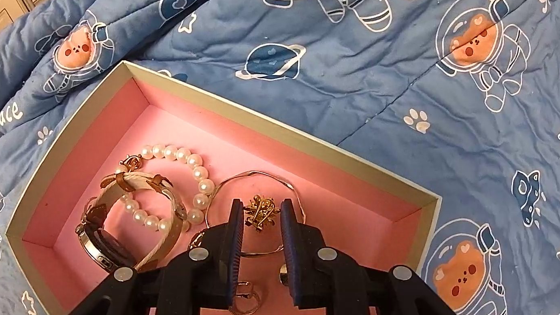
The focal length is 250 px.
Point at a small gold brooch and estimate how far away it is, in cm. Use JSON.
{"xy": [262, 208], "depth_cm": 13.7}
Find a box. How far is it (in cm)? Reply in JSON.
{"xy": [379, 217], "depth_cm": 12.8}
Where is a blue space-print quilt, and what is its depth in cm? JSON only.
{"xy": [406, 22], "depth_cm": 13.4}
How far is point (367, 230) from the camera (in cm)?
12.6
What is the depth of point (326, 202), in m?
0.14
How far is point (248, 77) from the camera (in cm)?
18.6
